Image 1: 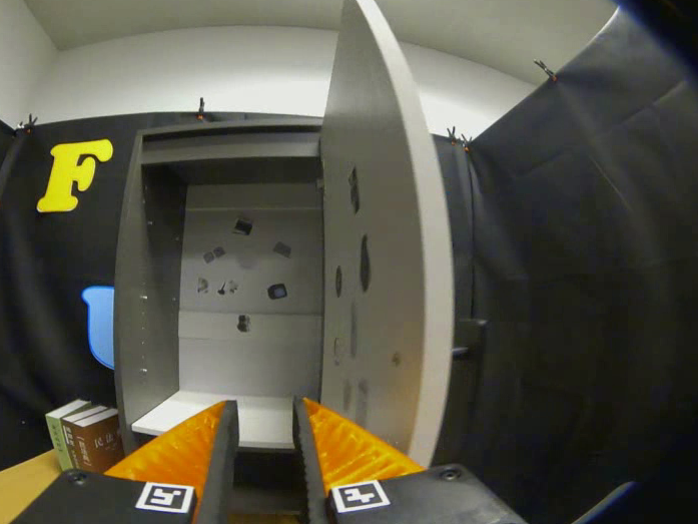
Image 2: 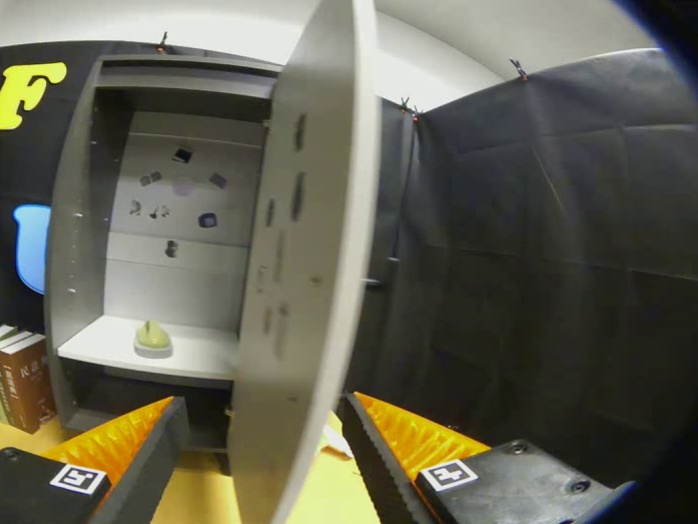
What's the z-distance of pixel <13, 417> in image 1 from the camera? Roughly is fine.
Approximately 56 centimetres.
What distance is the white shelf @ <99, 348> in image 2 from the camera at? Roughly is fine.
Its depth is about 46 centimetres.
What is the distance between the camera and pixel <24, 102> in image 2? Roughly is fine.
Maybe 54 centimetres.
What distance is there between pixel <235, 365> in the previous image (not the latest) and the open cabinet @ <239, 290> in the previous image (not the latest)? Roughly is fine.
roughly 22 centimetres
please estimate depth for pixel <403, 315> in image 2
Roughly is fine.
130 centimetres or so.
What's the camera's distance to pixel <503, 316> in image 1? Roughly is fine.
I'd estimate 110 centimetres.
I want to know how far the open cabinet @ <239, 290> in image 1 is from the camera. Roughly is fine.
The open cabinet @ <239, 290> in image 1 sits about 77 centimetres away.
